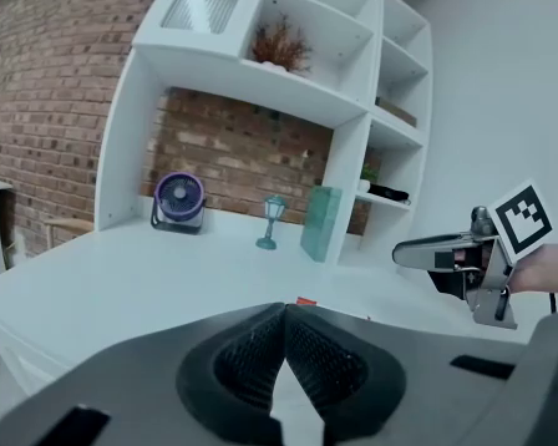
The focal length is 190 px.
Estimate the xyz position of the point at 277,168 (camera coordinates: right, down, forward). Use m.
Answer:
(-0.008, -0.230, 0.775)

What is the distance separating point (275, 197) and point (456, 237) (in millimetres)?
502

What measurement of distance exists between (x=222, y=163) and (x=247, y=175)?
0.111 m

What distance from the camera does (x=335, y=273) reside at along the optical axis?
0.543 meters

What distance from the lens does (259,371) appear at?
0.249ft

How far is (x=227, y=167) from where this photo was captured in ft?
2.382

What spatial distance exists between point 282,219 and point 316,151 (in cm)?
34.6

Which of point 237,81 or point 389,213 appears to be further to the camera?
point 389,213

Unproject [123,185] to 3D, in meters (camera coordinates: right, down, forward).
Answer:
(-0.487, -0.113, 0.488)

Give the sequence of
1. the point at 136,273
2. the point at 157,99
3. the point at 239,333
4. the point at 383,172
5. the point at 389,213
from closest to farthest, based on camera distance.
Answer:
the point at 239,333 → the point at 136,273 → the point at 157,99 → the point at 389,213 → the point at 383,172

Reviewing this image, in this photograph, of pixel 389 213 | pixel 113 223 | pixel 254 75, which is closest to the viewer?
pixel 254 75

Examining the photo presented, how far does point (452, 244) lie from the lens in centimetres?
16.4

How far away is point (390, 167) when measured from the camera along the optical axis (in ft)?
2.338

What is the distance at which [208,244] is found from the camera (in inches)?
21.62

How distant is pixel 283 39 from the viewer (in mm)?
457

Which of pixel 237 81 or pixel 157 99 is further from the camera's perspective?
pixel 157 99

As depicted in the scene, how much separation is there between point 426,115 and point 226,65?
723 millimetres

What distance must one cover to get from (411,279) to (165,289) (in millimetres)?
895

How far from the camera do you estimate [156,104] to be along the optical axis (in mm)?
537

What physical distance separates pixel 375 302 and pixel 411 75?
897mm

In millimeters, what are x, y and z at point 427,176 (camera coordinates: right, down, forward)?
(681, -206, 708)

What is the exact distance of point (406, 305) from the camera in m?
0.404

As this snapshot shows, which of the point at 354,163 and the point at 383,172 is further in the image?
the point at 383,172
